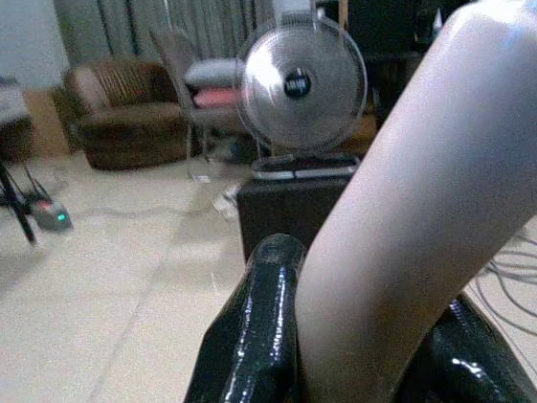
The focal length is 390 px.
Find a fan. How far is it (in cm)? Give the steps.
Pixel: (301, 73)
Edge pixels: (239, 99), (365, 91)
Size in the image = √((365 - 239)² + (99 - 91)²) = 126 px
Actual size ≈ 38.9 cm
Depth = focal length · actual size / size in the image = 390 · 38.9 / 126 = 120.4 cm
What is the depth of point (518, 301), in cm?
106.2
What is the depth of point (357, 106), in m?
1.195
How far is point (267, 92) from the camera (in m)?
1.176
